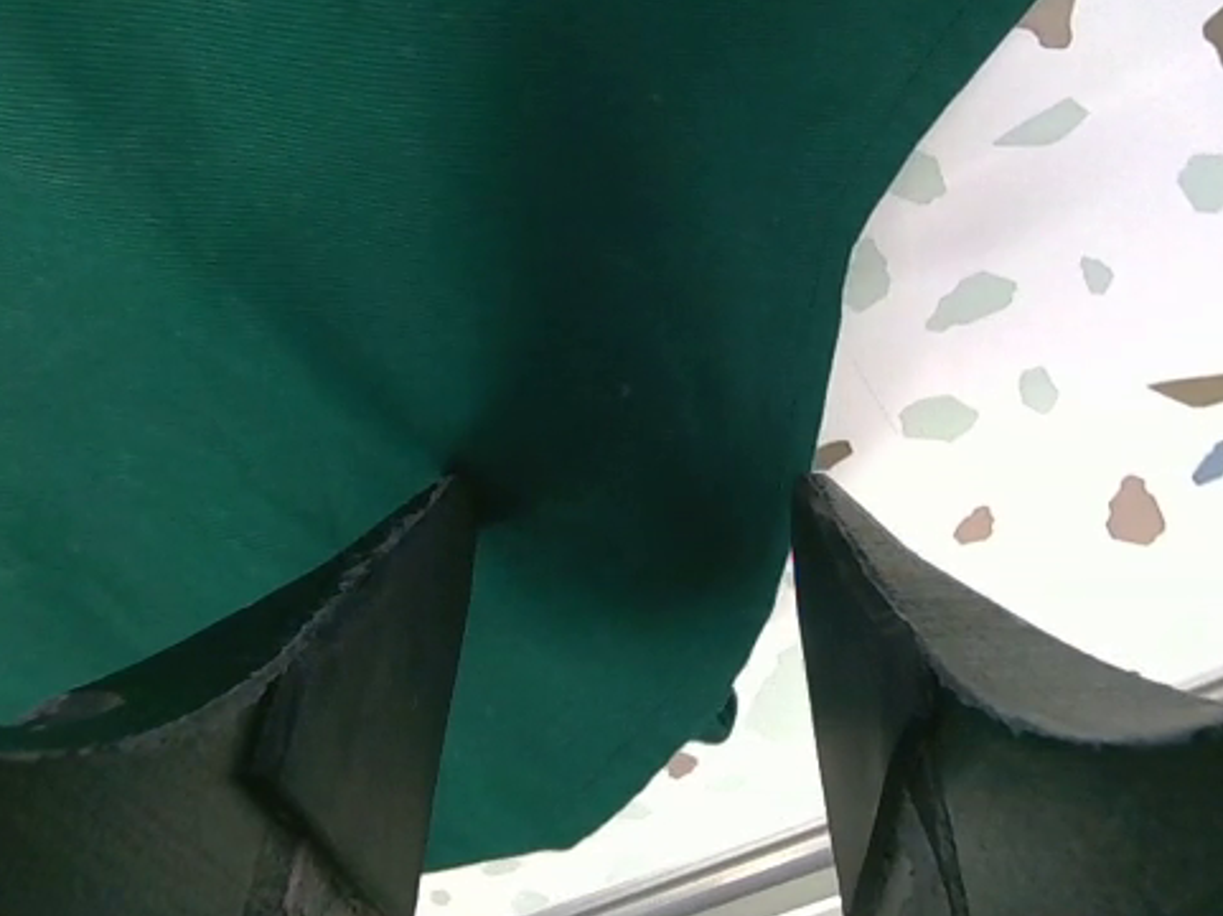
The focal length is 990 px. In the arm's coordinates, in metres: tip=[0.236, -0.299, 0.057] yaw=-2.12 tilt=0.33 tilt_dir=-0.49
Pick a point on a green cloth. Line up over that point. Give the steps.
Green cloth: at (382, 95)
Spot straight below the gripper: (638, 458)
Error right in the picture ≈ -0.030 m
Error up in the picture ≈ 0.060 m
Picture right, in the arm's axes = (cos(yaw), sin(yaw)) = (cos(-2.12), sin(-2.12)) = (-0.522, -0.853)
Picture up, in the arm's axes = (-sin(yaw), cos(yaw)) = (0.853, -0.522)
Move = error right × picture right + error up × picture up = -0.030 × (-0.522, -0.853) + 0.060 × (0.853, -0.522) = (0.067, -0.006) m
Target = tip + move = (0.236, -0.299) + (0.067, -0.006) = (0.303, -0.305) m
Length of the move = √(0.067² + (-0.006)²) = 0.067 m
Lined up to begin with (within 0.02 m)? 0.067 ≥ 0.02, so no
